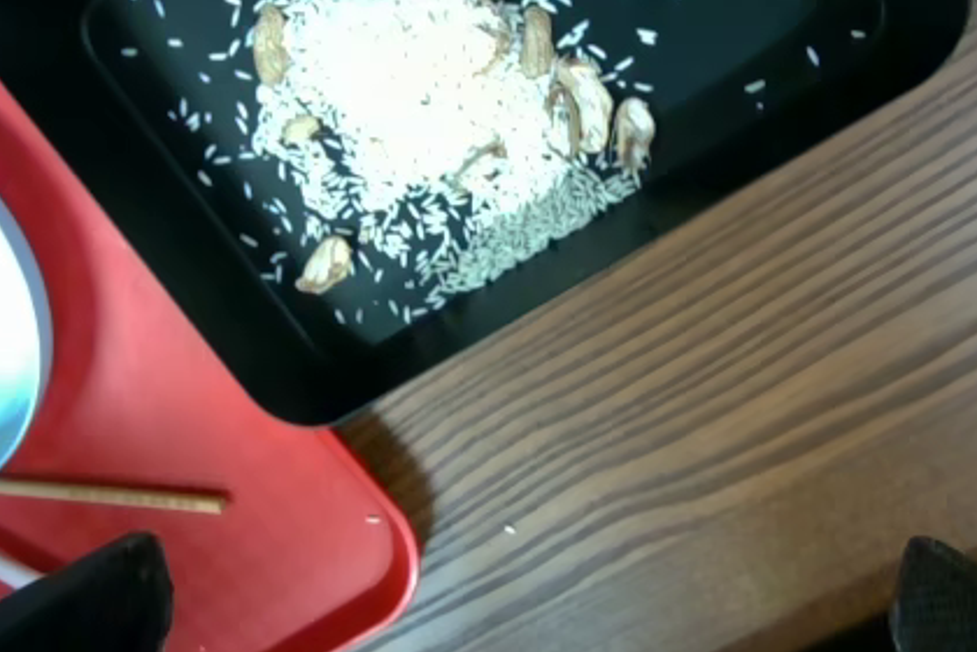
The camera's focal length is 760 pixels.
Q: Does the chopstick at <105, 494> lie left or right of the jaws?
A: Left
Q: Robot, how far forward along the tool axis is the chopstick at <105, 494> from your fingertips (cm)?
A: 20.0 centimetres
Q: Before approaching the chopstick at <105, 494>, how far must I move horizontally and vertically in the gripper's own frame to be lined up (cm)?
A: Left by 19.5 centimetres; down by 15.4 centimetres
